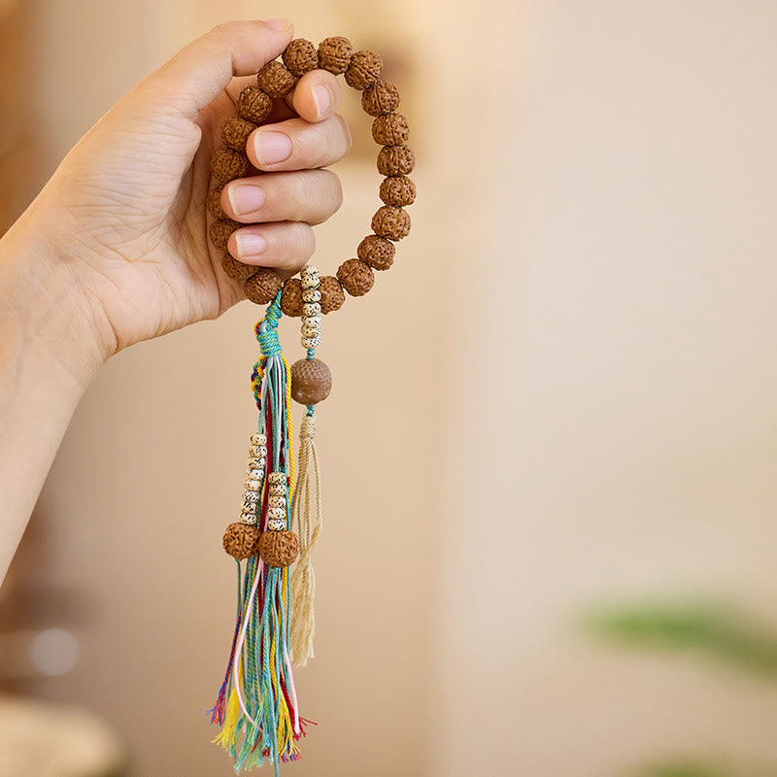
> How much distance separates the camera from the cream tassel at x=307, y=543, in millimeters?
Somewhere near 395 mm.
> Can u tell how long the cream tassel at x=307, y=543 is
Use millimeters.
78 mm.
